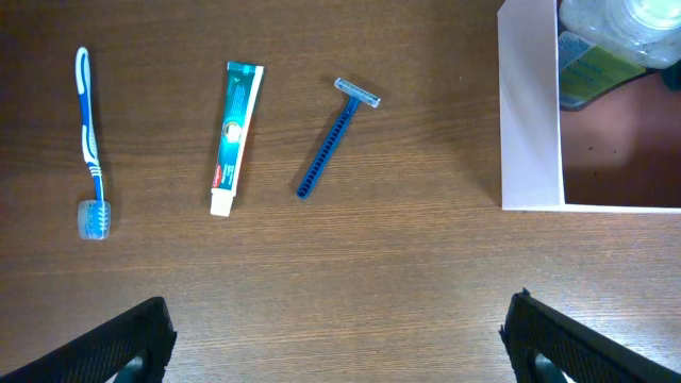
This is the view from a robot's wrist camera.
**I need to line up with the blue toothbrush at (93, 209). How far sideways? (Unit: mm) A rough figure will do. Number only. Use signs: + is left.**
228

**Find how much the toothpaste tube at (245, 75) is above or below the end effector axis, per the wrist camera. (Unit: mm) A rough figure will do. Number only. Positive means down.**
-28

**Determine the left-right offset of the blue razor at (358, 95) from the fingertips. (Unit: mm) A rough figure will do. Number only. Use signs: + is left.**
-16

**in the cam frame, jaws up or down toward the blue razor at (358, 95)**
up

**What is the projected distance from the fingertips to the toothpaste tube at (245, 75) along the approach direction? (Unit: mm) A rough figure will do. Number only.**
271

